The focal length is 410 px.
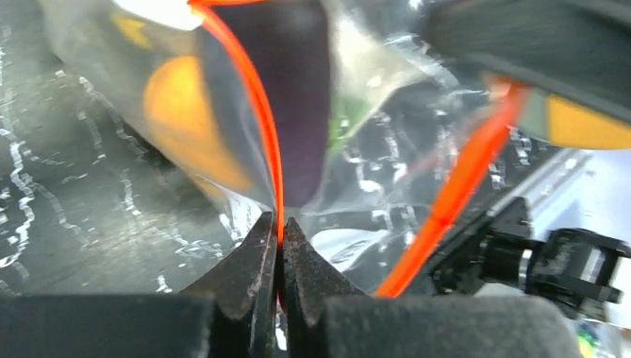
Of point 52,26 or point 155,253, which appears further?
point 155,253

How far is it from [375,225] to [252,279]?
34.7cm

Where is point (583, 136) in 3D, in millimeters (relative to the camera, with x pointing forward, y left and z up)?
(396, -250, 40)

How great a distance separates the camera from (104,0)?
241 mm

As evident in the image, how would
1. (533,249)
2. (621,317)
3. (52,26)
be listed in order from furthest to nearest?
(533,249)
(621,317)
(52,26)

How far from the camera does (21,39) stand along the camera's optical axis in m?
0.235

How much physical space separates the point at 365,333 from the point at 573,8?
0.111 metres

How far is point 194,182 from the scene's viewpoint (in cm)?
30.8

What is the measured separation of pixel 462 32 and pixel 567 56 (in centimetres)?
3.0

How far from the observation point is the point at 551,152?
623 millimetres

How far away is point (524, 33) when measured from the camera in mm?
111

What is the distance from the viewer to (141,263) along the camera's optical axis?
291mm

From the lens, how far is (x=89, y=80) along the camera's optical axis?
0.258 m

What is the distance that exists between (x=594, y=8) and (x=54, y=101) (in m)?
0.277

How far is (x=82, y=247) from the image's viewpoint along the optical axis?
10.48 inches

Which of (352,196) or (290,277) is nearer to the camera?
(290,277)

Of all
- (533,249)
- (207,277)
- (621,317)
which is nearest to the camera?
(207,277)

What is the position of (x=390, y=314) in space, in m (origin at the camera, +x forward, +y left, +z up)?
(0.034, -0.006, -0.011)

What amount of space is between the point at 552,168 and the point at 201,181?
1.769 feet

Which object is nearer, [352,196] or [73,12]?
[73,12]

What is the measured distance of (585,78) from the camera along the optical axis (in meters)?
0.118

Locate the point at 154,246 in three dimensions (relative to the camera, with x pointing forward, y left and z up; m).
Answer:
(0.295, 0.119, -0.050)

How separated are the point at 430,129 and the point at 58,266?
1.220 ft
